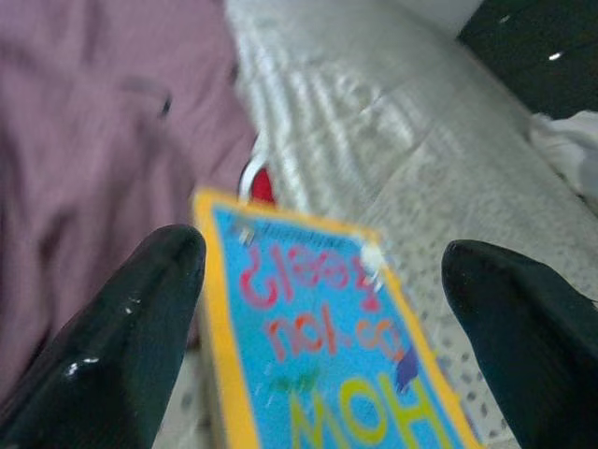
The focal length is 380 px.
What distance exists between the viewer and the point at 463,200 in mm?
472

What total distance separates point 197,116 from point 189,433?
197 millimetres

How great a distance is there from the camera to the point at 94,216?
0.456 feet

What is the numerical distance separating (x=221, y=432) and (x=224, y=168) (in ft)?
0.516

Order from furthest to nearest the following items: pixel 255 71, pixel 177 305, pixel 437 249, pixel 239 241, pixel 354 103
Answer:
pixel 354 103 → pixel 255 71 → pixel 437 249 → pixel 239 241 → pixel 177 305

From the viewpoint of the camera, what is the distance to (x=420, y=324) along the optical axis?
275 millimetres

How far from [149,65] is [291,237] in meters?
0.169

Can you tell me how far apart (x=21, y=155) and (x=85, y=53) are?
0.154 m

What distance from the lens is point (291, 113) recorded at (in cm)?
40.2

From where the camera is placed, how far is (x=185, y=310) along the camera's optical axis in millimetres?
86

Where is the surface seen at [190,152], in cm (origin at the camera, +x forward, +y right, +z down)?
(23.9, -7.1, -4.5)

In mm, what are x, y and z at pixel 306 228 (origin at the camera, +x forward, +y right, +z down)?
(260, 3, 4)

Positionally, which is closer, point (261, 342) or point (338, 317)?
point (261, 342)

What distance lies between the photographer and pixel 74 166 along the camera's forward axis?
143mm

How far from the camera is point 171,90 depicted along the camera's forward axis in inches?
10.71

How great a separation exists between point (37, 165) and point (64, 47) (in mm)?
154

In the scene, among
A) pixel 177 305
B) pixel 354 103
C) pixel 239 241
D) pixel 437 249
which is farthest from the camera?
pixel 354 103

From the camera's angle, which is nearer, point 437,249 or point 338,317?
point 338,317

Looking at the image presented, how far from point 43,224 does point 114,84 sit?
16.0 centimetres

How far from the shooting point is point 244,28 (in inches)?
19.54

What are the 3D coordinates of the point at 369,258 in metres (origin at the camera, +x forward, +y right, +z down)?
(0.282, 0.051, 0.026)

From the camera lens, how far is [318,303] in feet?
0.716
